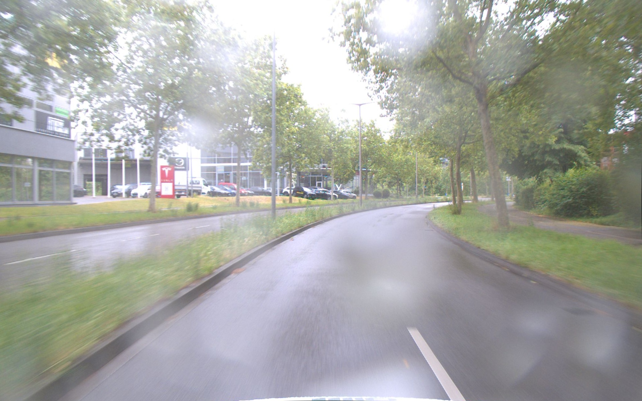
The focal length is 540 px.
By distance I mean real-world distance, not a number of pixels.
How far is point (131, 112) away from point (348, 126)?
4593 centimetres

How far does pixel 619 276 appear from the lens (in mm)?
9297

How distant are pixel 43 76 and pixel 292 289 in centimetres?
1250

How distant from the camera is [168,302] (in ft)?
22.9

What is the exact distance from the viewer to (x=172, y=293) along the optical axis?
740 centimetres

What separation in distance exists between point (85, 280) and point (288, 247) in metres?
10.3

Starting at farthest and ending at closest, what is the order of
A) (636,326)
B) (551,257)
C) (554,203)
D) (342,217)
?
(342,217)
(554,203)
(551,257)
(636,326)

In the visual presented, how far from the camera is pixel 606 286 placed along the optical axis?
872 cm

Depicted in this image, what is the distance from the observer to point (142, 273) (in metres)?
7.81

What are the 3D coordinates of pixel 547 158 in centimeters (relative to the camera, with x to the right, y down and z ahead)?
(1769, -298, 4320)

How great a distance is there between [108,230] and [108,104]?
1035 cm

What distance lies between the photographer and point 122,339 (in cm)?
535

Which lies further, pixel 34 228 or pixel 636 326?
pixel 34 228

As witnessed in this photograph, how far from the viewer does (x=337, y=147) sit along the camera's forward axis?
7349 centimetres

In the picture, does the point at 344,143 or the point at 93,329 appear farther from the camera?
the point at 344,143

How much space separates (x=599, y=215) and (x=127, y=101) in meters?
26.3

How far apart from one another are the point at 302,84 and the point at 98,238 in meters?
31.1

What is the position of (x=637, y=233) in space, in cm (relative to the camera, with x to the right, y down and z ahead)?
(1191, 132, 2066)

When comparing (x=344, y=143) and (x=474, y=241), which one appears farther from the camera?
(x=344, y=143)

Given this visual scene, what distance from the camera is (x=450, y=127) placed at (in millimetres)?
40620

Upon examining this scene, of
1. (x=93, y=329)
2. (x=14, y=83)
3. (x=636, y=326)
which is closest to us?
(x=93, y=329)

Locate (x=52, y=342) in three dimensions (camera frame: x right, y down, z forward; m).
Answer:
(-2.15, 1.08, 4.24)

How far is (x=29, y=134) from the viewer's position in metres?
35.2
